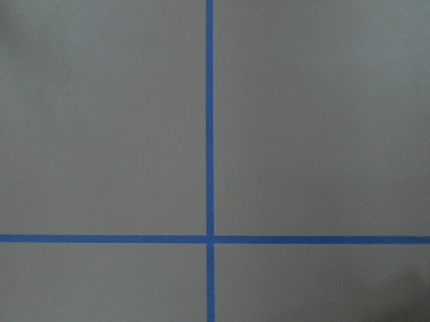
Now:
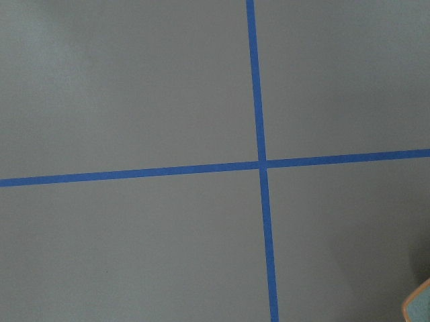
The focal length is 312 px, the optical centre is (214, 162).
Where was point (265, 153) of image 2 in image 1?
[213, 229]
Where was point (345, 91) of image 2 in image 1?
[293, 174]
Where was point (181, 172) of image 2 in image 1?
[130, 241]
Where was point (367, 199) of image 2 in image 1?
[307, 281]
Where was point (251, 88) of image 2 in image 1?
[205, 164]
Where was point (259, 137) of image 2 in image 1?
[208, 212]
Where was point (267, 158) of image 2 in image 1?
[215, 233]
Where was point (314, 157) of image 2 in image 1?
[260, 236]
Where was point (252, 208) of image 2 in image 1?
[196, 282]
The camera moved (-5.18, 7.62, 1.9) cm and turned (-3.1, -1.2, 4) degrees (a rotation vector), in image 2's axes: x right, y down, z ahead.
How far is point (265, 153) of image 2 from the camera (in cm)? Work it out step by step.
Match in image 1: (213, 229)
Lens distortion: small
Without the rotation = (213, 229) rotated by (3.1, 1.2, -4) degrees = (224, 211)
Disparity in y = 211 - 153 = 58 px
Pixels from centre = 211 - 162 = 49 px
Depth = (focal length * move down - pixels from centre * move ahead) / disparity = (312 * 7.62 - 49 * 1.9) / 58 = (2377.44 - 93.1) / 58 = 2284.34 / 58 = 39.4 cm
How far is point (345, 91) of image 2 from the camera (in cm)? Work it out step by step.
Match in image 1: (293, 174)
Lens distortion: small
Without the rotation = (293, 174) rotated by (3.1, 1.2, -4) degrees = (300, 151)
Disparity in y = 151 - 91 = 60 px
Pixels from centre = 151 - 162 = -11 px
Depth = (focal length * move down - pixels from centre * move ahead) / disparity = (312 * 7.62 - (-11) * 1.9) / 60 = (2377.44 - (-20.9)) / 60 = 2398.34 / 60 = 40.0 cm
